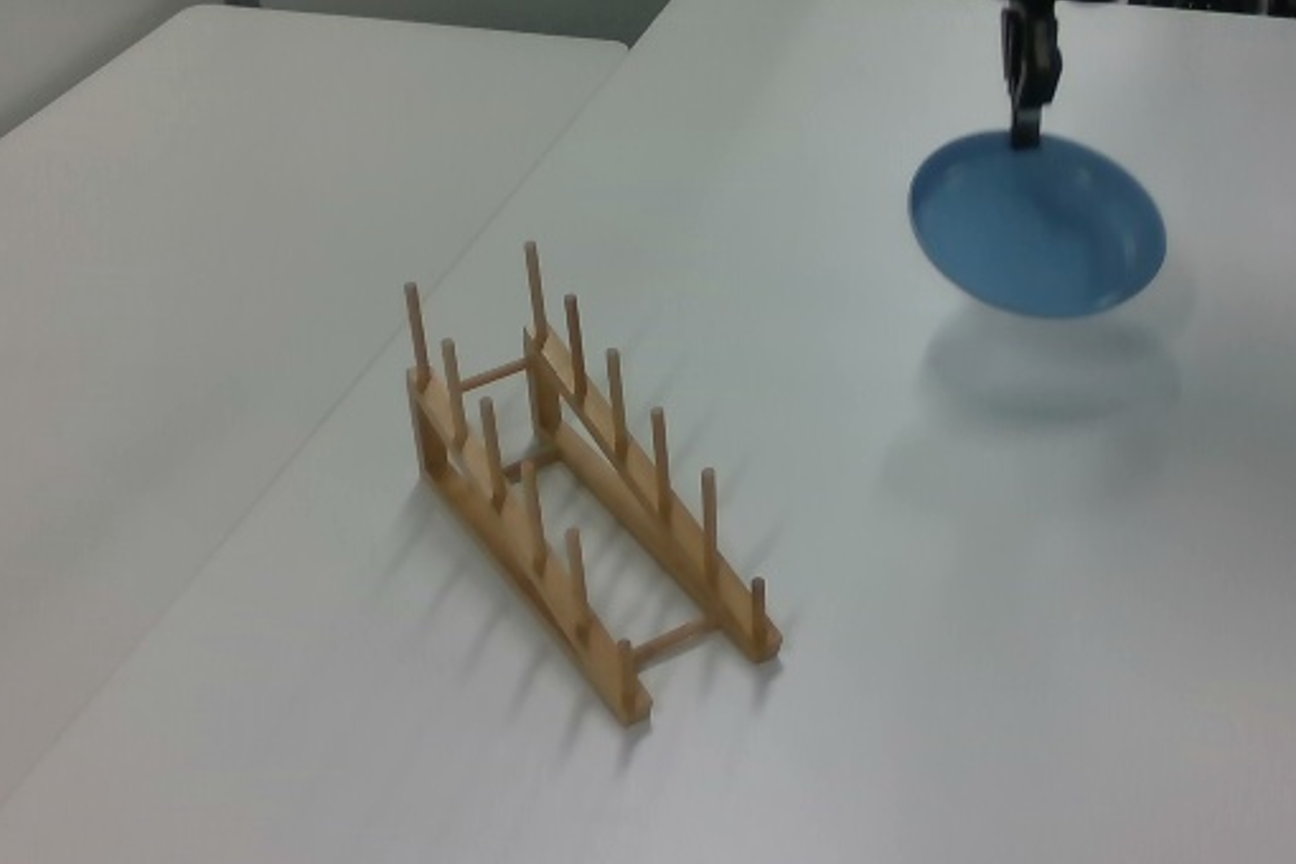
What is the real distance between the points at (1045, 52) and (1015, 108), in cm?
8.0
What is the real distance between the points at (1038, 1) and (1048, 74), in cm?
5.5
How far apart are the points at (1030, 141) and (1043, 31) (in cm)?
10.3
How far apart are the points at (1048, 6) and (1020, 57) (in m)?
0.052
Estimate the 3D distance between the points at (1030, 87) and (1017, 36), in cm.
4.3
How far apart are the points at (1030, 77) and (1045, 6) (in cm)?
5.3
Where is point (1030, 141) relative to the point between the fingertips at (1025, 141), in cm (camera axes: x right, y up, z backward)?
0.0, -0.3, 1.6
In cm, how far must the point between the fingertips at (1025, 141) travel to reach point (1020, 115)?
2.9
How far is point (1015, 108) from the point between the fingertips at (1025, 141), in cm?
3.4
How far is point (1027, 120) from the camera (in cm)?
123.8
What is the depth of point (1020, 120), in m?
1.245
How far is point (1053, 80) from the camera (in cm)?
117.9
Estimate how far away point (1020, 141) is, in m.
1.252
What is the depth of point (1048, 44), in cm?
117.0
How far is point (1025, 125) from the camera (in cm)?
124.0
